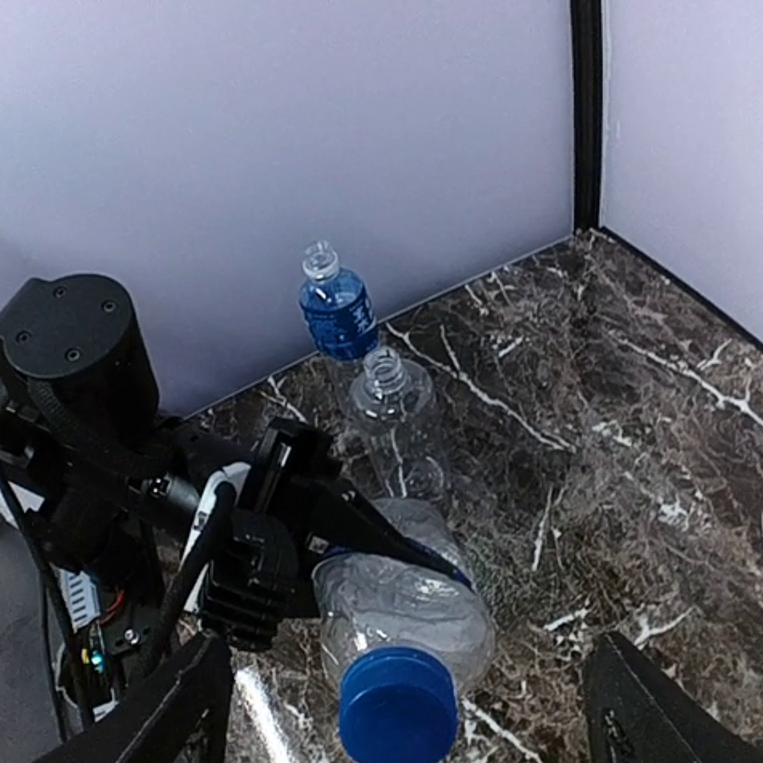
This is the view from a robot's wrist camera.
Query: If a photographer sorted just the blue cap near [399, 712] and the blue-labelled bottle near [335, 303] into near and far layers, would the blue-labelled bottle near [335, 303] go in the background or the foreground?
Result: the background
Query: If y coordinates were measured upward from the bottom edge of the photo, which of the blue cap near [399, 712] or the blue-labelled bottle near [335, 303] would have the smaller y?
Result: the blue cap
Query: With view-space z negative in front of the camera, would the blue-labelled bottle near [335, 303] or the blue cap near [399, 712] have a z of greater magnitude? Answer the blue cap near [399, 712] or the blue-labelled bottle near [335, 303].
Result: the blue-labelled bottle
